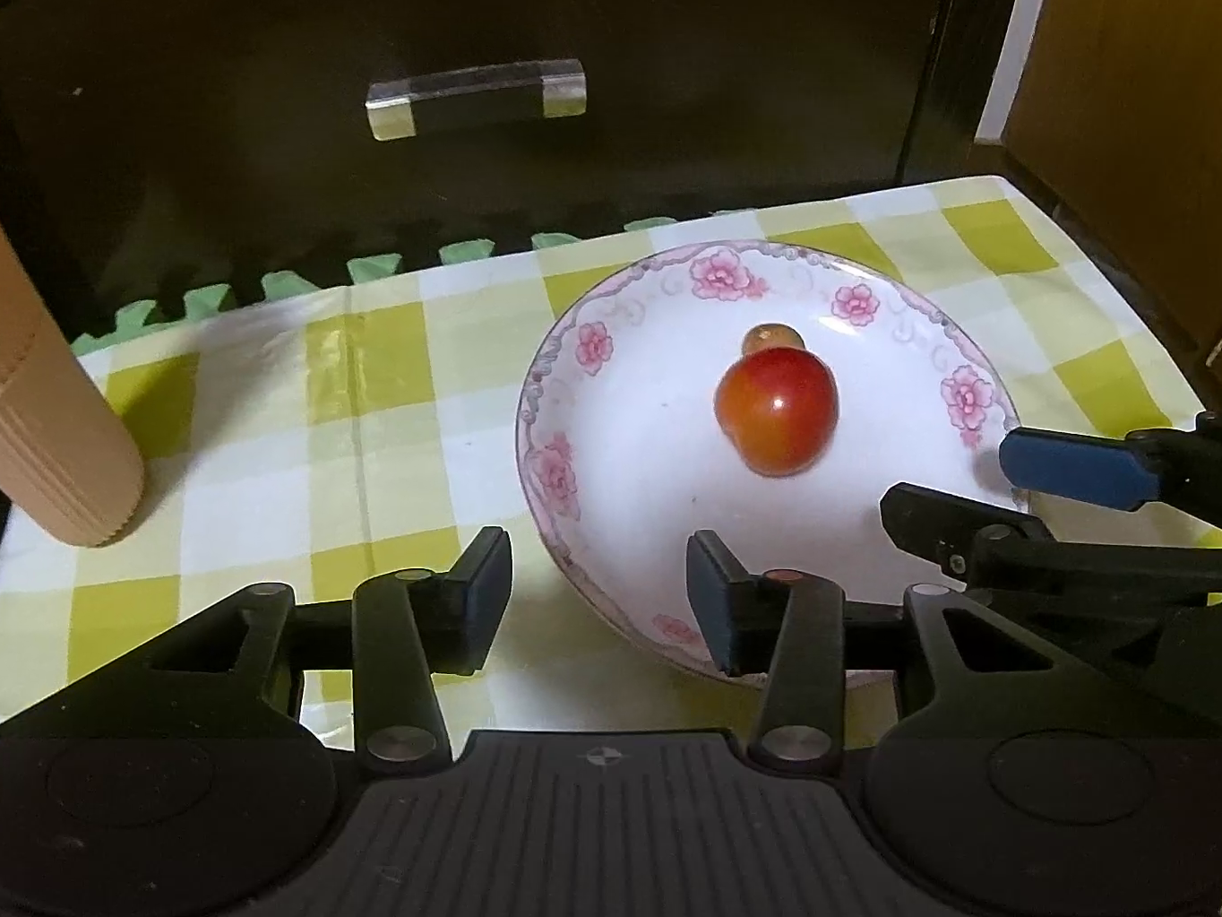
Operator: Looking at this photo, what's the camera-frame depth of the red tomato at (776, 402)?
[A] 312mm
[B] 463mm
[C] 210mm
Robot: C
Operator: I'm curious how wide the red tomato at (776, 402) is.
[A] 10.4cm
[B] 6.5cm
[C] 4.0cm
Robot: C
